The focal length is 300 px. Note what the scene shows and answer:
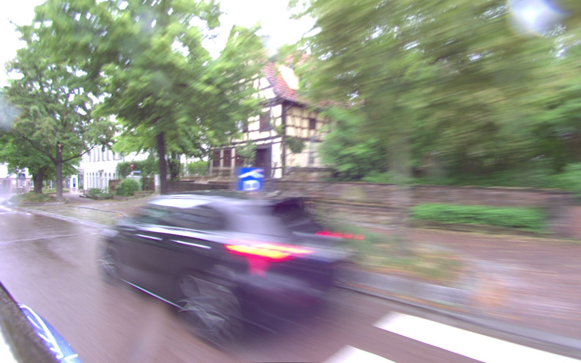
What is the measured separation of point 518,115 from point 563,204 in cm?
284

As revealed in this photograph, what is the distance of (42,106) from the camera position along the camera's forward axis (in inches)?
882

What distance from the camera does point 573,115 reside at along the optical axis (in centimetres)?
693

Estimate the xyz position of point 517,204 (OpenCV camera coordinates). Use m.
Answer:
(5.92, 0.60, 7.72)

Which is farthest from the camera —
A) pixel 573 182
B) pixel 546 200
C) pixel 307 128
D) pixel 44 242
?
pixel 307 128

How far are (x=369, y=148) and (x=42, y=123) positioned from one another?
2221 cm

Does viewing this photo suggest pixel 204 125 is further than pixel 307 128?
No

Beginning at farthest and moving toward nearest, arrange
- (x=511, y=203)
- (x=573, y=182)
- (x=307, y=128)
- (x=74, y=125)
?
(x=74, y=125)
(x=307, y=128)
(x=511, y=203)
(x=573, y=182)

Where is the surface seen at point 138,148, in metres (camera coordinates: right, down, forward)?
(-8.61, -1.83, 17.64)

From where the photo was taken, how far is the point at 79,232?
10237 mm

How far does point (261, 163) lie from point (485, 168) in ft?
48.0

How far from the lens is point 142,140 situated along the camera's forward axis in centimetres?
1508

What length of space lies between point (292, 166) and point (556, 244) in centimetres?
1403

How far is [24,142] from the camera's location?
74.9 feet

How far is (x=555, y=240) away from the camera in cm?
649

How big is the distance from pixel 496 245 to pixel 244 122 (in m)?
7.17

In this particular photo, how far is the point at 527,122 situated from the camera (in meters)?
7.47

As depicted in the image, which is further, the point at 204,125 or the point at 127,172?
the point at 127,172

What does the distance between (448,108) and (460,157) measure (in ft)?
10.9

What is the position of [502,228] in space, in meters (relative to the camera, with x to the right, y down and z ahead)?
(5.20, 1.11, 7.25)

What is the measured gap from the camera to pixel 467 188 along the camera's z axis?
8433mm

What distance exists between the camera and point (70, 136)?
2314 cm

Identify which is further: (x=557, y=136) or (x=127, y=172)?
(x=127, y=172)
